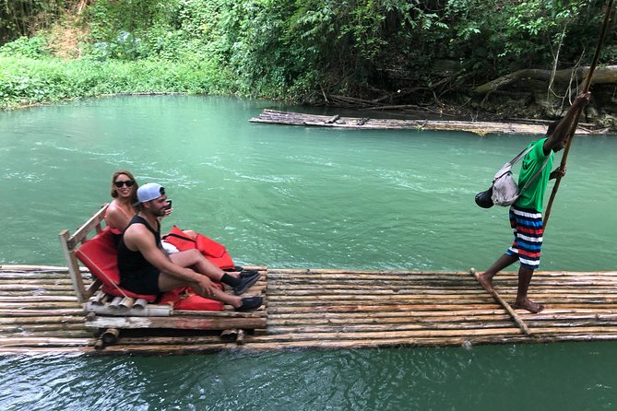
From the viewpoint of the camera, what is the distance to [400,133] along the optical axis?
1238cm

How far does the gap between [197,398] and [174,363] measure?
346mm

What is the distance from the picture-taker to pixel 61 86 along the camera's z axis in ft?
51.3

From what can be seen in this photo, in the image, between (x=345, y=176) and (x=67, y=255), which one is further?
(x=345, y=176)

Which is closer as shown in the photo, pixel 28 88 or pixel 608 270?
pixel 608 270

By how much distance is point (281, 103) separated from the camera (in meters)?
17.2

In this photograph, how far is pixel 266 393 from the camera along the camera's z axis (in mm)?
2992

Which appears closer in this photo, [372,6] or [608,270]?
[608,270]

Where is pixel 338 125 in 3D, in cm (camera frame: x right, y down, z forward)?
(84, -227, 1264)

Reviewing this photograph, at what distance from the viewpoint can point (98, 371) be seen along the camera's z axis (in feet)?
9.98

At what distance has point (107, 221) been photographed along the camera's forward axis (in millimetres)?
3377

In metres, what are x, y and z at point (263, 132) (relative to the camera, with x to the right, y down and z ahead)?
(-1.20, -1.95, 11.81)

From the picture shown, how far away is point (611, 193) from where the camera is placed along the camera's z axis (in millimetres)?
7715

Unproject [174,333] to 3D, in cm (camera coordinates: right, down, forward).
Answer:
(-99, 95, 328)

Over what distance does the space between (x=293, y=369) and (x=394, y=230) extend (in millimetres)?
3220

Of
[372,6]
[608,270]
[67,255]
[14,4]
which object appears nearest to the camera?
[67,255]

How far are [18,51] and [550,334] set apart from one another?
79.3 feet

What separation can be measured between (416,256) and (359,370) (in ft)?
7.78

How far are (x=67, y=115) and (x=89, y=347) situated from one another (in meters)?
11.6

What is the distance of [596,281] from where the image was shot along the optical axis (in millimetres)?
4254

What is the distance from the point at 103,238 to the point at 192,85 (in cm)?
1674

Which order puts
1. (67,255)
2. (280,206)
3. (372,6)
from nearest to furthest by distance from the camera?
(67,255) → (280,206) → (372,6)

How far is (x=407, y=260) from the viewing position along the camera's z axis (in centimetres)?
521
